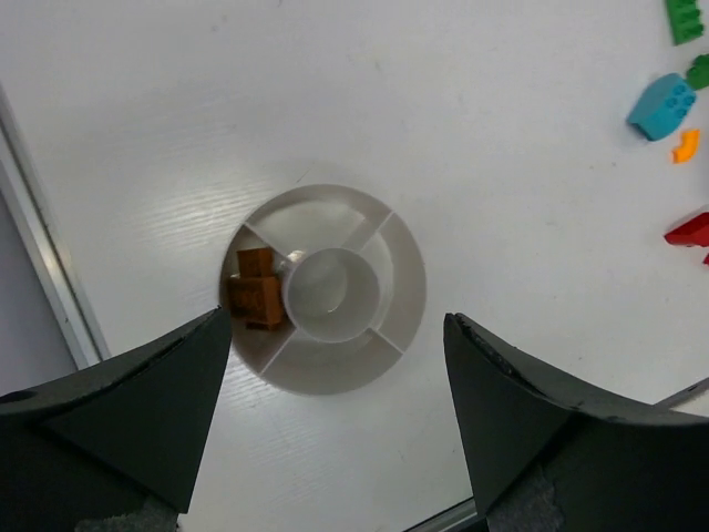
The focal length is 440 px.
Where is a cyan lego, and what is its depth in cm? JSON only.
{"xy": [666, 102], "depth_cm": 42.4}
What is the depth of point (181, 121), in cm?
35.6
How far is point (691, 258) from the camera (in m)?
0.490
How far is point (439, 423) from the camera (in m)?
0.428
